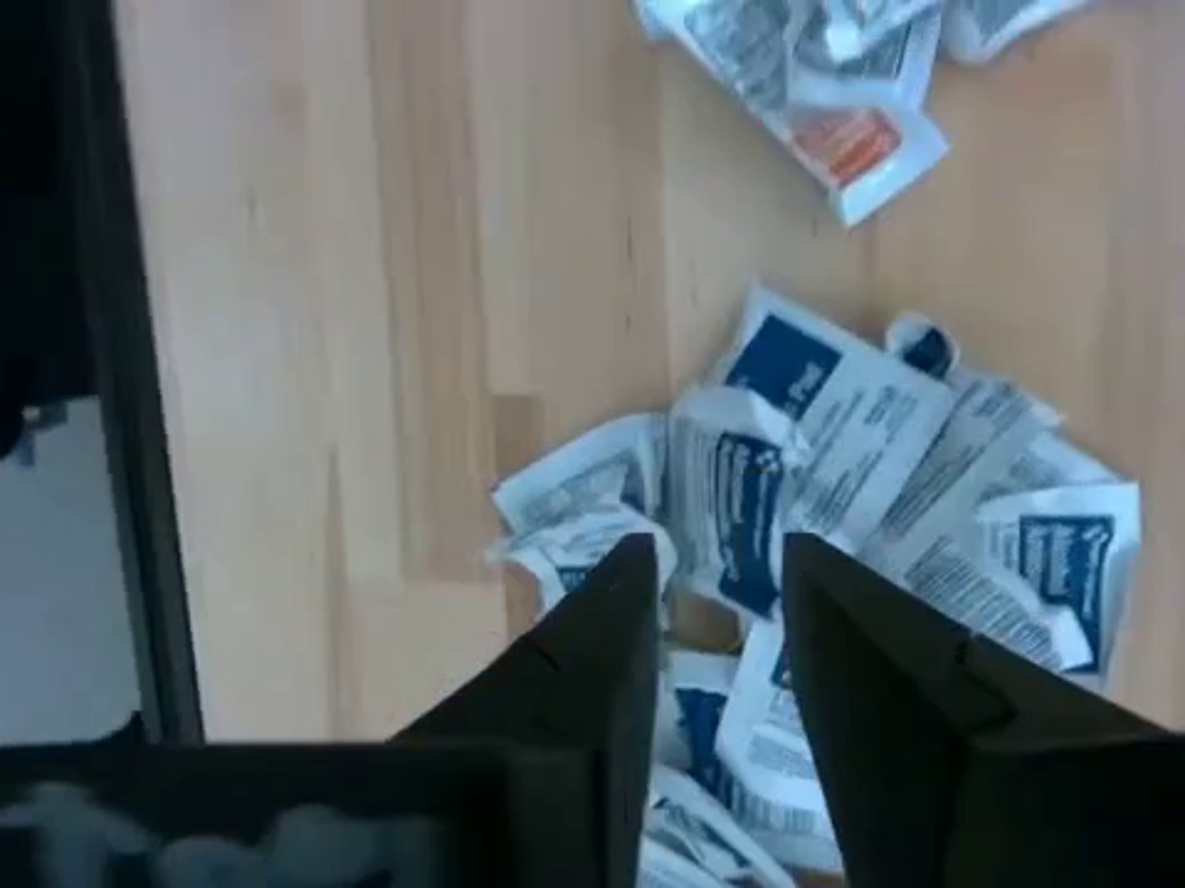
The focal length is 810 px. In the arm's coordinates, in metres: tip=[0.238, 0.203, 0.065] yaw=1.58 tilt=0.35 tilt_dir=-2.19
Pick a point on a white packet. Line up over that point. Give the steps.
White packet: pixel (606, 467)
Going straight down, the gripper lands at: (792, 485)
Offset right in the image ≈ -0.044 m
Offset up in the image ≈ -0.001 m
Image right, in the arm's axes = (cos(yaw), sin(yaw)) = (cos(1.58), sin(1.58)) = (-0.009, 1.000)
Image up, in the arm's axes = (-sin(yaw), cos(yaw)) = (-1.000, -0.009)
Move = offset right × image right + offset up × image up = -0.044 × (-0.009, 1.000) + (-0.001) × (-1.000, -0.009) = (0.001, -0.044) m
Target = tip + move = (0.238, 0.203) + (0.001, -0.044) = (0.239, 0.159) m
Distance to move = √(0.001² + (-0.044)²) = 0.044 m
Lined up to begin with (within 0.02 m)? 0.044 ≥ 0.02, so no
